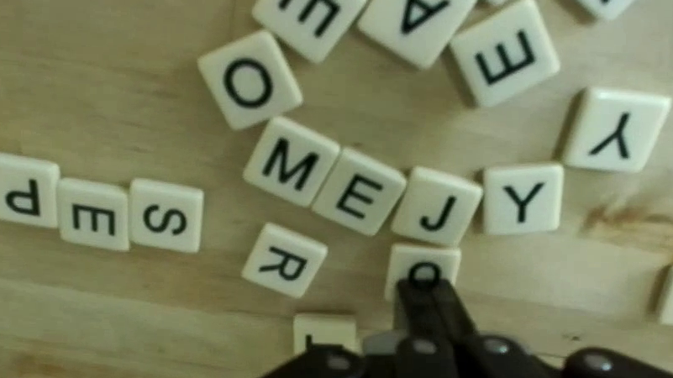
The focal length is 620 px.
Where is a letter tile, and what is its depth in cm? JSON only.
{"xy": [247, 71], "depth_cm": 13.9}
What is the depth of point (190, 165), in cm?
15.8
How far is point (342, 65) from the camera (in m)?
0.141
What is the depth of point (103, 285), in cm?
18.2
